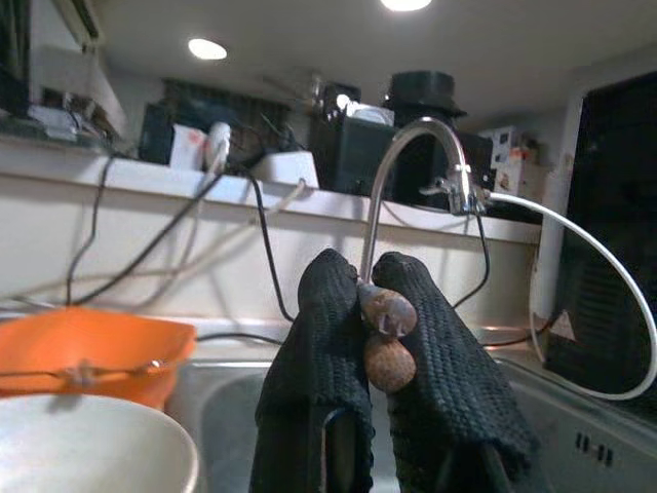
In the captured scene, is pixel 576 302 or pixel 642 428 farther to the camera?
pixel 576 302

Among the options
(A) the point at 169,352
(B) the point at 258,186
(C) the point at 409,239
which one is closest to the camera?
(A) the point at 169,352

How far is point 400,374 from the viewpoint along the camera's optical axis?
0.206 ft

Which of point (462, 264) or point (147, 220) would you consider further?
point (462, 264)

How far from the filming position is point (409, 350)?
6.6cm

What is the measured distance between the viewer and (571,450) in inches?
20.74

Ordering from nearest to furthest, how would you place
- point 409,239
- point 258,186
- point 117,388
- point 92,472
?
point 92,472 → point 117,388 → point 258,186 → point 409,239

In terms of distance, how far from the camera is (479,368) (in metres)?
0.06

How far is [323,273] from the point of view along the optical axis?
8.7 centimetres

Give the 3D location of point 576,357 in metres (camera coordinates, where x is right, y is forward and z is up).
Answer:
(0.370, 0.620, -0.155)

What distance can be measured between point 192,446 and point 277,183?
39.9cm

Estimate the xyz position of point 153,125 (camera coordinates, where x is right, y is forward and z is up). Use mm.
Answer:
(-253, 584, 183)

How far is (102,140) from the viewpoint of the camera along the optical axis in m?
0.47

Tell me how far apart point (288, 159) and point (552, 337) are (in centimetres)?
49.7

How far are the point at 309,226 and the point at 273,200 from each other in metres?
0.08

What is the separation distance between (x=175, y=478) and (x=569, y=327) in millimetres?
615

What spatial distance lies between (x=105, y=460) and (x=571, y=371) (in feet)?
2.06

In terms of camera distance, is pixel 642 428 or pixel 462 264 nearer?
pixel 642 428

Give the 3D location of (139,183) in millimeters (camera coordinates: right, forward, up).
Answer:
(-241, 516, 89)

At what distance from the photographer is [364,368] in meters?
0.07

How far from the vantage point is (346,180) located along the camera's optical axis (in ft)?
2.42

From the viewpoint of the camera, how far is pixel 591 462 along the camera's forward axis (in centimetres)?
50.5

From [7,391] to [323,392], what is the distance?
352 mm
